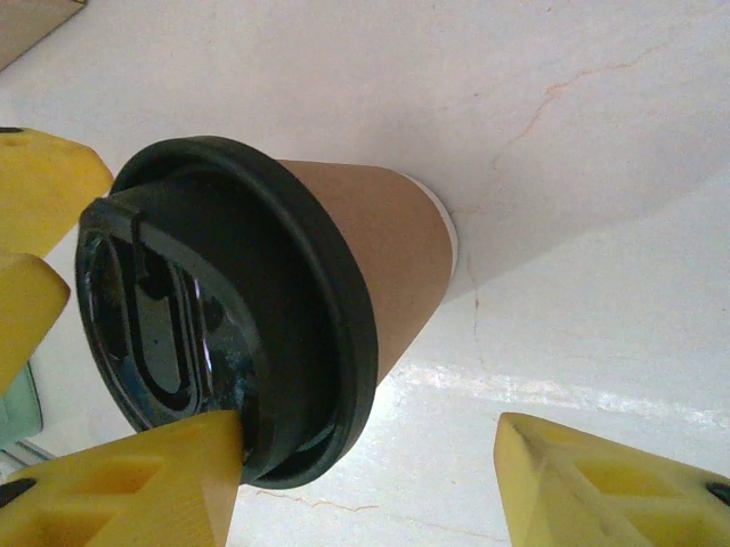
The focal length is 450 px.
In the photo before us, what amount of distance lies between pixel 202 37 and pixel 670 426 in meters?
0.258

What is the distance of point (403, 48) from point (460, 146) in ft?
0.140

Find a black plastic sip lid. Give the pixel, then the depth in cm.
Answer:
[217,308], 8.3 cm

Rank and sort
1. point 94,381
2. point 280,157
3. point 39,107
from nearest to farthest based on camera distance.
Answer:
point 280,157
point 39,107
point 94,381

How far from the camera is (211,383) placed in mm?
91

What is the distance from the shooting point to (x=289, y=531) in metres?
0.268

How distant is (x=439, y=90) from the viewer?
6.29 inches

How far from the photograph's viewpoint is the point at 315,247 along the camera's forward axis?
0.269 ft

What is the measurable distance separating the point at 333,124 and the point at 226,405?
134mm

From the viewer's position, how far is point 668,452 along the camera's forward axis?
142mm

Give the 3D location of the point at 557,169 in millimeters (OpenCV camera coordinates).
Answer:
(62, -34, 143)

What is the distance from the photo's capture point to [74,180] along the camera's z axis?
0.161m

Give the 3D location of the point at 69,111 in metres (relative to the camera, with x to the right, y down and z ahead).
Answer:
(-0.208, -0.115, 0.315)

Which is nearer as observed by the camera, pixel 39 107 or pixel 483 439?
pixel 483 439

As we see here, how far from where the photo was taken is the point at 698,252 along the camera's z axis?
127 mm

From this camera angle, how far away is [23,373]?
0.461 metres

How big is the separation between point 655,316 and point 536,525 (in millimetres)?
92

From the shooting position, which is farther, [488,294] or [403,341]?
[488,294]
